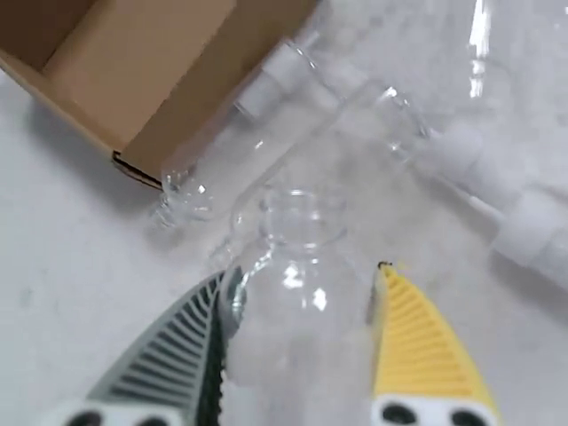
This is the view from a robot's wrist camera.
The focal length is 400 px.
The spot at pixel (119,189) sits 23.7 centimetres from the camera.
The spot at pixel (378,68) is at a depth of 21.5 centimetres.
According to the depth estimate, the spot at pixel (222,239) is 21.0 centimetres from the camera.
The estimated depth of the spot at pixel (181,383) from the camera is 8.3 centimetres.
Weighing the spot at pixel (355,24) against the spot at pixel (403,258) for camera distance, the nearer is the spot at pixel (403,258).
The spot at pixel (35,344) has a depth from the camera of 22.7 centimetres.
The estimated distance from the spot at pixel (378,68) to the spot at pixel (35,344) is 24.5 centimetres.
